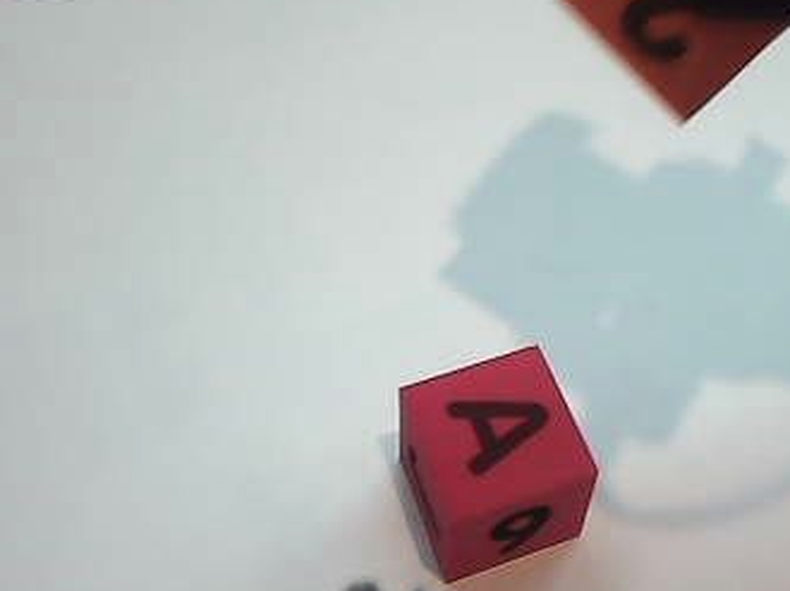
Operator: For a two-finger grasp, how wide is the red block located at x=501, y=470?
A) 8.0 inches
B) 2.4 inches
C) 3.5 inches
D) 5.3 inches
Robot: B
